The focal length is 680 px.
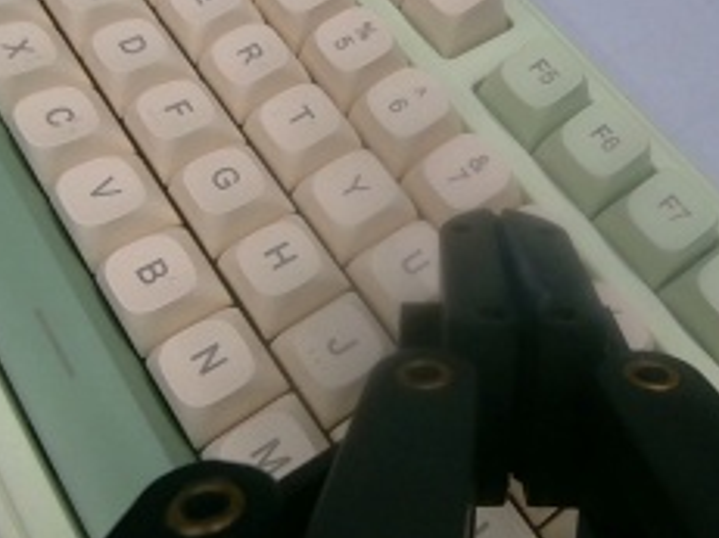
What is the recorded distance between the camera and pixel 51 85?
0.137 m

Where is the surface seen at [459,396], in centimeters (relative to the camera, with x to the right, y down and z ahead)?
(1.0, 1.3, 7.0)

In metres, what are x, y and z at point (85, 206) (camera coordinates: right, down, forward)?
(-0.047, -0.011, 0.124)

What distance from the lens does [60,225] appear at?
0.129 m

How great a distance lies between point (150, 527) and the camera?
0.200 ft

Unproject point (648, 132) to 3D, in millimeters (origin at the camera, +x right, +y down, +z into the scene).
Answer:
(60, -28, 133)

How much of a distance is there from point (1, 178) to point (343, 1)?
7.5 cm

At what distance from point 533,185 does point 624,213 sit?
1.8 cm

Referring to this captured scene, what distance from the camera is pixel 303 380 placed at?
114 millimetres

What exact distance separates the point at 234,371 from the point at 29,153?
2.31 inches

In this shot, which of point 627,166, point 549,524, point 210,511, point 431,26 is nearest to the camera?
point 210,511

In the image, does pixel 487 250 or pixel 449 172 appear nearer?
pixel 487 250

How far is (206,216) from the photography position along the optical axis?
0.409 ft

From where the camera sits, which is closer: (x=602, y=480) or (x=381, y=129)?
(x=602, y=480)

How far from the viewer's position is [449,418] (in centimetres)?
6.7

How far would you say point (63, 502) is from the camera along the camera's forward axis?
0.365ft

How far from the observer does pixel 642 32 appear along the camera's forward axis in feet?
0.638

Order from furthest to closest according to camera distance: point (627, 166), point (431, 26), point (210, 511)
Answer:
point (431, 26) → point (627, 166) → point (210, 511)

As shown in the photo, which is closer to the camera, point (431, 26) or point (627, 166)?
point (627, 166)

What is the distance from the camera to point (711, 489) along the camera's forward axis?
5.5 cm

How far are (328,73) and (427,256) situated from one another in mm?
45

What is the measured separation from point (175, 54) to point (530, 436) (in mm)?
106

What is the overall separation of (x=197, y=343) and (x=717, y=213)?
0.097 m
